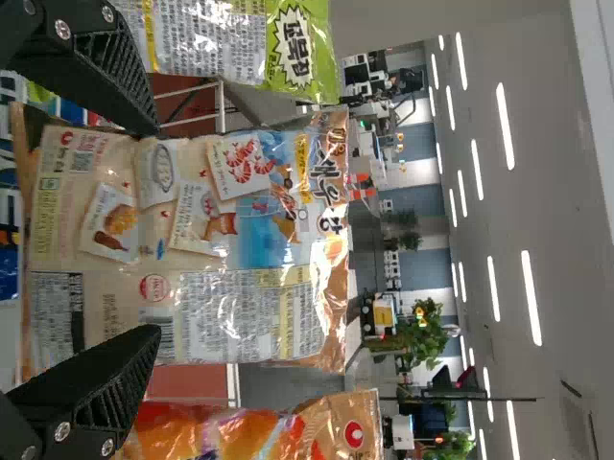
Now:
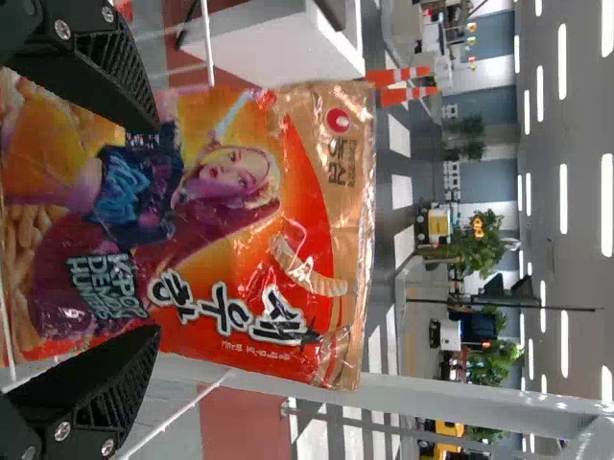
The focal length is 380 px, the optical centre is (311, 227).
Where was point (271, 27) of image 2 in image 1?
hidden
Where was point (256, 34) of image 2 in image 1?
hidden
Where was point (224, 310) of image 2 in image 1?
out of view
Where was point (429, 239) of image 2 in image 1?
[375, 330]
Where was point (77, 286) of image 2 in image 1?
out of view
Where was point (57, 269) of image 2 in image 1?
out of view
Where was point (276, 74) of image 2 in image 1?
hidden
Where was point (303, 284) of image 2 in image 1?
out of view
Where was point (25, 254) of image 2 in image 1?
out of view
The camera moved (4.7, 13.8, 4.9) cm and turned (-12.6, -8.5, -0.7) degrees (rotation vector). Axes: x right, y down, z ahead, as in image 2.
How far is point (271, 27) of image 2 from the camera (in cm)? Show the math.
Match in image 1: hidden, so can't triangulate
Depth ≈ 153.6 cm
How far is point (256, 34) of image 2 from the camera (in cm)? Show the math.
Match in image 1: hidden, so can't triangulate
Depth ≈ 160.4 cm
